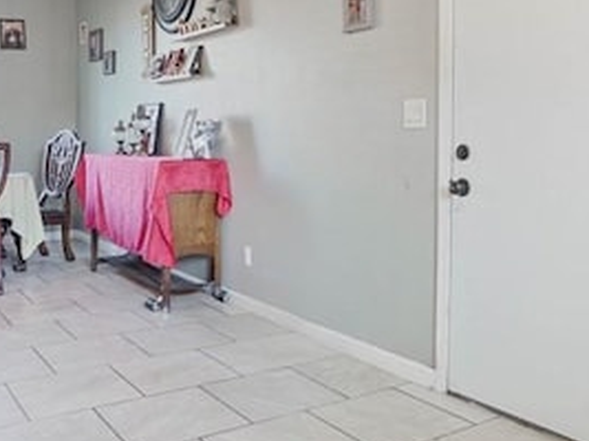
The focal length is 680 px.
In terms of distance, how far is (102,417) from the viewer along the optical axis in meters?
2.57

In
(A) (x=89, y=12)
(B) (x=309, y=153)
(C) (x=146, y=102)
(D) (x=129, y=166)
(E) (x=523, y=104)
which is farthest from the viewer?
(A) (x=89, y=12)

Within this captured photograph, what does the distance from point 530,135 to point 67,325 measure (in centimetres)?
258

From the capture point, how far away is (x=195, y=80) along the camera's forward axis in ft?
14.7

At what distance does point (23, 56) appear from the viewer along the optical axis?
633cm

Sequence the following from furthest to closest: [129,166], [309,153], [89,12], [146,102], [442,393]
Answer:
[89,12] → [146,102] → [129,166] → [309,153] → [442,393]

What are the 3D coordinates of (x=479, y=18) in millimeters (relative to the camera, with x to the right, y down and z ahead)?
(704, -770, 2507)

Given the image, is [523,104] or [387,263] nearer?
[523,104]

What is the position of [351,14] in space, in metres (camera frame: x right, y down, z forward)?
(0.27, -0.97, 3.07)

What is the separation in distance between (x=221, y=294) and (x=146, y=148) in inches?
50.8

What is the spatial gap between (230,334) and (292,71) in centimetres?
140

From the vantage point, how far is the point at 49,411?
103 inches

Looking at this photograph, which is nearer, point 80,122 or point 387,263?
point 387,263

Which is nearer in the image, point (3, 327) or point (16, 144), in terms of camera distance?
point (3, 327)

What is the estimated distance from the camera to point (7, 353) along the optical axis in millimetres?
3254

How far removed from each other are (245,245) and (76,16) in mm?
3740

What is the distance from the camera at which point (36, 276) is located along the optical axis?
4.87 meters

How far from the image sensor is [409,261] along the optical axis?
2957mm

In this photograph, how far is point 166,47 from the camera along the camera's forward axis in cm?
480

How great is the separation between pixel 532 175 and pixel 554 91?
307mm

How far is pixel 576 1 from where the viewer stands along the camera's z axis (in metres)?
2.17

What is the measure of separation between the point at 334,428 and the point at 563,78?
1449 mm

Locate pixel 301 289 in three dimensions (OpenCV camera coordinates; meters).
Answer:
(0.03, 0.34, 3.61)
